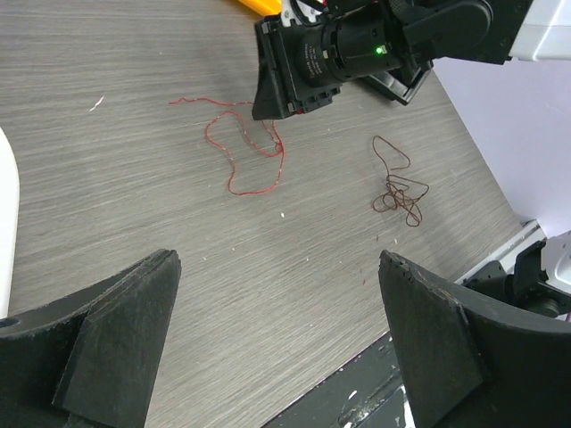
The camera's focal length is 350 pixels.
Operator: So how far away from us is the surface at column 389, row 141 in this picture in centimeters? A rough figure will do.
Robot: As far as I can tell, the surface at column 389, row 141 is 59cm from the camera.
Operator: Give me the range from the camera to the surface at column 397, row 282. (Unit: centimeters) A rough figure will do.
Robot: The range from the camera to the surface at column 397, row 282 is 13cm.
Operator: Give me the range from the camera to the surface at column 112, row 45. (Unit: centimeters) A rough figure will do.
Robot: The distance between the lens and the surface at column 112, row 45 is 40cm.
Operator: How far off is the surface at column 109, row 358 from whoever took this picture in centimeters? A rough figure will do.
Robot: The surface at column 109, row 358 has a depth from the camera of 9cm.
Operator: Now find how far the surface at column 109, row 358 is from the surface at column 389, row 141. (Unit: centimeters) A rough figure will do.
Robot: The estimated distance from the surface at column 109, row 358 to the surface at column 389, row 141 is 57cm.
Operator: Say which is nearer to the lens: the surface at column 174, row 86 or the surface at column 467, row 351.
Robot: Between the surface at column 467, row 351 and the surface at column 174, row 86, the nearer to the camera turns out to be the surface at column 467, row 351.
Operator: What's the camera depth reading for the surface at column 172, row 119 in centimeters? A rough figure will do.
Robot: The picture puts the surface at column 172, row 119 at a depth of 41cm.
